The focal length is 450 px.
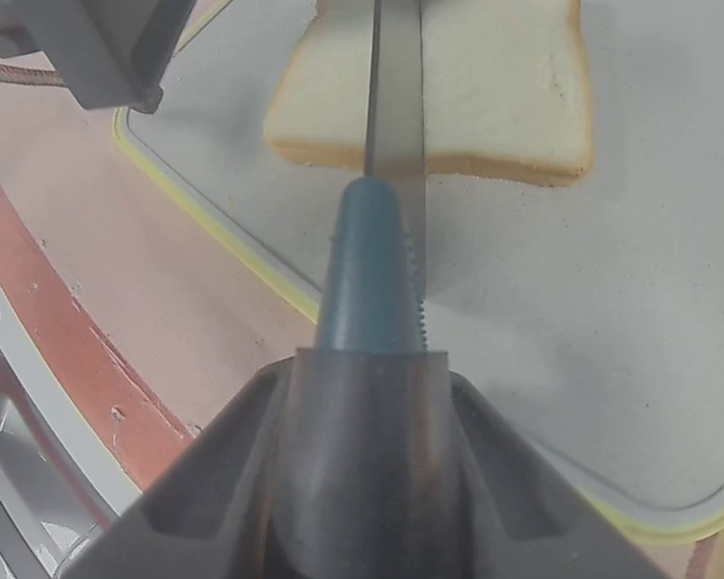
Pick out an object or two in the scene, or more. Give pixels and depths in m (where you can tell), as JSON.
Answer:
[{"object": "board", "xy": [683, 204], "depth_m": 0.106}, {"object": "knife", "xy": [393, 47]}, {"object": "bread", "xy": [509, 72], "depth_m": 0.119}]

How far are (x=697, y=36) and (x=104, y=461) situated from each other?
0.240 metres

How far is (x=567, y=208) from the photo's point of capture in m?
0.115

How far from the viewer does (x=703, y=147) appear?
0.107m

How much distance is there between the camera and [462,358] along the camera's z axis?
115 mm

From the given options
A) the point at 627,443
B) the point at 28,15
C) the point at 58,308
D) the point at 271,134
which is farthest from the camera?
the point at 58,308

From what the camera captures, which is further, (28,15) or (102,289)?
(102,289)

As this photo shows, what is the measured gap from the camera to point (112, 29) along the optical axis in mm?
69

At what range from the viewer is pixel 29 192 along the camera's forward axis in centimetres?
18.3

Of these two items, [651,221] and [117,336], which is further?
[117,336]

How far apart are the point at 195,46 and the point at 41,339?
0.138 meters

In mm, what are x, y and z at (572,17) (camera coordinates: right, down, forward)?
(68, -81, 116)

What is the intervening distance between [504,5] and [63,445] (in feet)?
0.714

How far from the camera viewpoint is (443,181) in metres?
0.127

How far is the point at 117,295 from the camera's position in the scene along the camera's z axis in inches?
5.94

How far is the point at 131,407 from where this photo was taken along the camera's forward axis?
138 mm

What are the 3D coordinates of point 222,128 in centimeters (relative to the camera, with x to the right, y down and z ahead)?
(-5.2, -5.7, 15.6)

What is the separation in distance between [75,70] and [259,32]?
0.114 m
